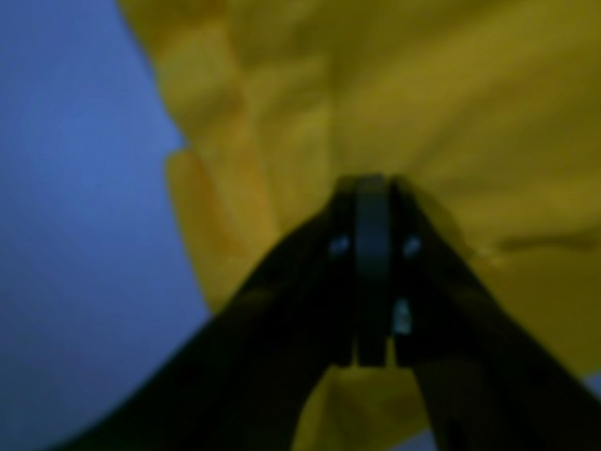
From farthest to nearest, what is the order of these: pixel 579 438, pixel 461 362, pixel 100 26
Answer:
pixel 100 26, pixel 461 362, pixel 579 438

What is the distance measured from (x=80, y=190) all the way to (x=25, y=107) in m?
0.032

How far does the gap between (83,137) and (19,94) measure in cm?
2.6

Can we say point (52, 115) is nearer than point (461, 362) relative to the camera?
No

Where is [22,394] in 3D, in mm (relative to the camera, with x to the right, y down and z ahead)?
(-103, 63, 185)

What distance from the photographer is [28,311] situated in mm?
176

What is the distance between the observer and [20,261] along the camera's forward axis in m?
0.173

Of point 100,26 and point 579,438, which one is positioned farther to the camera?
point 100,26

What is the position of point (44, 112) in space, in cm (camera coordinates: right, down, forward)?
(-8.0, -3.6, 15.6)

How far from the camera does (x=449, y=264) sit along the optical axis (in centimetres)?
8.6

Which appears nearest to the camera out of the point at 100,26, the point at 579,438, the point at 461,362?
the point at 579,438

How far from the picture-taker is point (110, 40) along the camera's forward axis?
5.67 inches

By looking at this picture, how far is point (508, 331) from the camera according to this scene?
0.067 metres

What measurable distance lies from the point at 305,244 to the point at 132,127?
0.080 m

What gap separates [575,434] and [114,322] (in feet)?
0.485

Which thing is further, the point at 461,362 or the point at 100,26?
the point at 100,26

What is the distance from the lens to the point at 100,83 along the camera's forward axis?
148mm

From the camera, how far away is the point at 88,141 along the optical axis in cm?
15.3

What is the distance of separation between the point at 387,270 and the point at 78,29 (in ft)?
0.395

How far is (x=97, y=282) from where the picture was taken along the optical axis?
16.2 centimetres

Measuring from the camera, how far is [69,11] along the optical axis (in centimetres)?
14.6

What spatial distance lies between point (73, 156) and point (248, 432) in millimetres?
118

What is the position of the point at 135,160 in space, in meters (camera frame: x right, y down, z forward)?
(-0.050, -0.020, 0.149)
